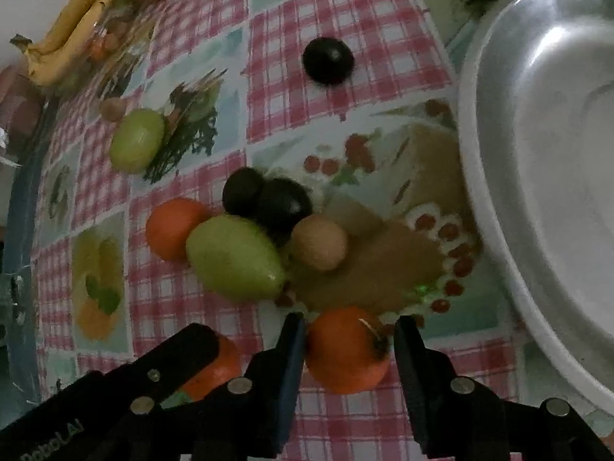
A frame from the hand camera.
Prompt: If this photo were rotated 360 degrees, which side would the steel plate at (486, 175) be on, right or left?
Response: right

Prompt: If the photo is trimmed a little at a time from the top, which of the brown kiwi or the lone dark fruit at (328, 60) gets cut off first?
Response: the lone dark fruit

